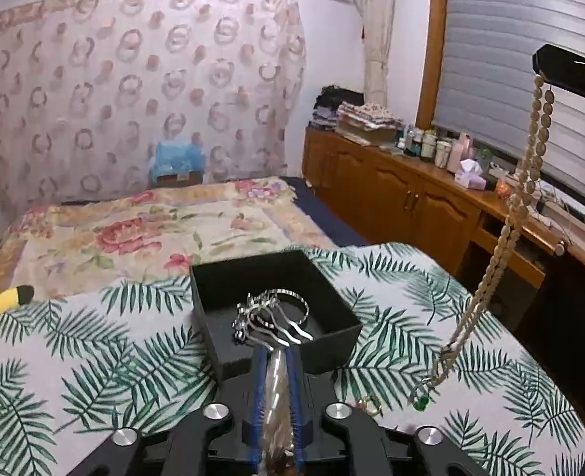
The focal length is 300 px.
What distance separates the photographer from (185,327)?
0.287 meters

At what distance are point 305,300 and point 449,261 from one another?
1.194 meters

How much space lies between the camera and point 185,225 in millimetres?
1089

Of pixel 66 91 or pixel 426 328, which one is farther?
pixel 66 91

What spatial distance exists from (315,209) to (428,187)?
1.913 ft

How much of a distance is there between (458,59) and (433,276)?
1.804m

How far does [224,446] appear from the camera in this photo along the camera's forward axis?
62mm

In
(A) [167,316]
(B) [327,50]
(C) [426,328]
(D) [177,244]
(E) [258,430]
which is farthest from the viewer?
(B) [327,50]

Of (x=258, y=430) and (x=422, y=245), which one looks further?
(x=422, y=245)

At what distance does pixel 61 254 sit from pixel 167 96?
4.369 ft

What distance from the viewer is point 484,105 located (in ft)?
4.529

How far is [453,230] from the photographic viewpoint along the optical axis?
1.241 m

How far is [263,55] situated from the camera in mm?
1815

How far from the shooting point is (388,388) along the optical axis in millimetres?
251

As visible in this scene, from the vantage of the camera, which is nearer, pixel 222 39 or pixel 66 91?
pixel 66 91

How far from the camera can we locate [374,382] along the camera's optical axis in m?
0.256

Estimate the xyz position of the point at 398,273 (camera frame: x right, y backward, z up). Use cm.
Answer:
(16.1, -42.9, -5.1)

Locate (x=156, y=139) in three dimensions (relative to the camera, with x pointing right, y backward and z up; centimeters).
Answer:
(-90.4, -179.8, 69.6)

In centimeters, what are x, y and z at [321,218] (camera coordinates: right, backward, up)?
(12.7, -127.8, 8.5)

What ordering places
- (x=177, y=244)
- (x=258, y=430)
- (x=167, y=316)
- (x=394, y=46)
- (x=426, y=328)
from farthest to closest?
1. (x=394, y=46)
2. (x=177, y=244)
3. (x=426, y=328)
4. (x=167, y=316)
5. (x=258, y=430)

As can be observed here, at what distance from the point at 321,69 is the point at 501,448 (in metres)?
2.406

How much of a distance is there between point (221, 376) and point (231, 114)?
203.6 cm

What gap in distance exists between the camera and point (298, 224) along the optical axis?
1.186 meters
